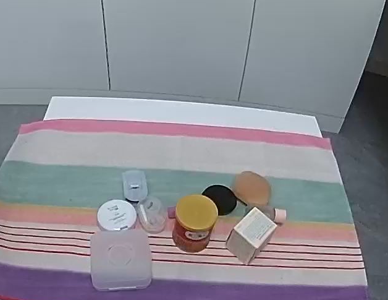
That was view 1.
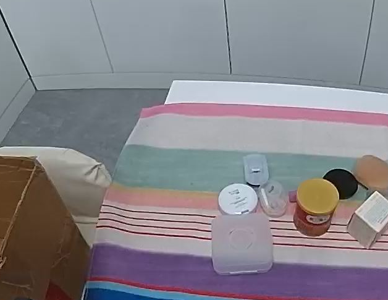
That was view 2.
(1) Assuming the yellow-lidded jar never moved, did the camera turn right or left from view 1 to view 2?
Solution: left
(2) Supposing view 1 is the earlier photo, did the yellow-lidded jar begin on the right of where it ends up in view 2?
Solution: no
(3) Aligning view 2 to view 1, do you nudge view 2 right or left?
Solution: left
